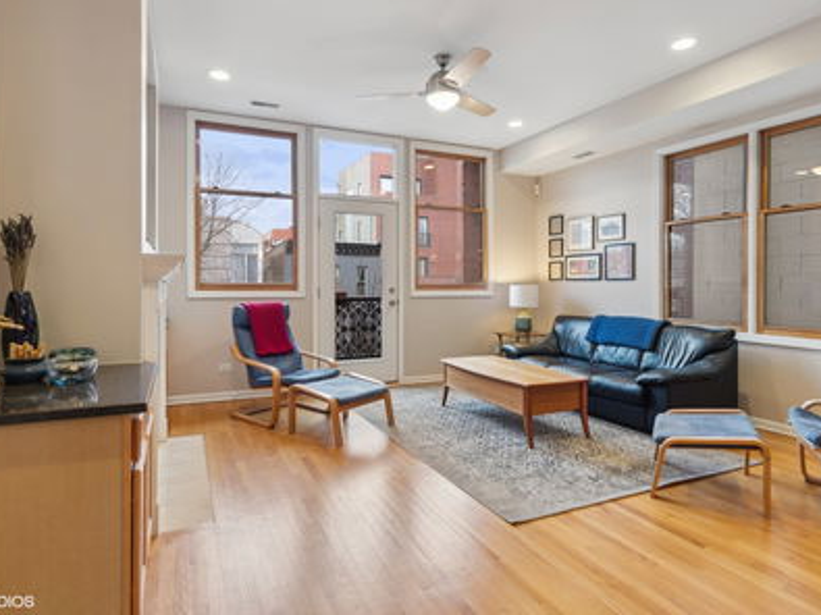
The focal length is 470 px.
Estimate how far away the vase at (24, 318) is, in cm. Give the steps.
Edge pixels: (9, 291), (9, 356)
Actual size ~ 26.7 cm
Apparent size = 356 - 291 = 65 px
Depth = focal length * actual size / apparent size = 470 * 26.7 / 65 = 193.1 cm
